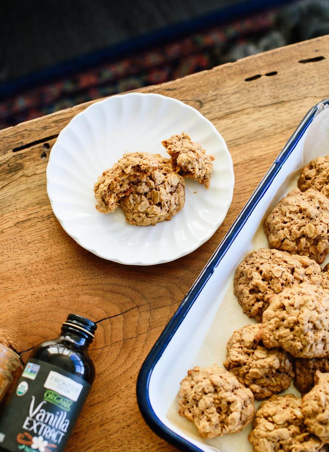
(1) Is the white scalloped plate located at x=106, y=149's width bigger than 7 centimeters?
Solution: yes
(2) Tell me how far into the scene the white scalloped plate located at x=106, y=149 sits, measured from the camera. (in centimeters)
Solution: ~56.2 centimeters
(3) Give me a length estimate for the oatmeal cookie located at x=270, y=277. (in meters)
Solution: ~0.069 meters
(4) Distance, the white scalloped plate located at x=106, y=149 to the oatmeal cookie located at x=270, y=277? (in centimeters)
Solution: ~18.8 centimeters
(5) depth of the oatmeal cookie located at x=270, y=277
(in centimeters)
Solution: ~50.3 centimeters
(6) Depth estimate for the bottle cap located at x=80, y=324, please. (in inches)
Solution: ~19.0 inches
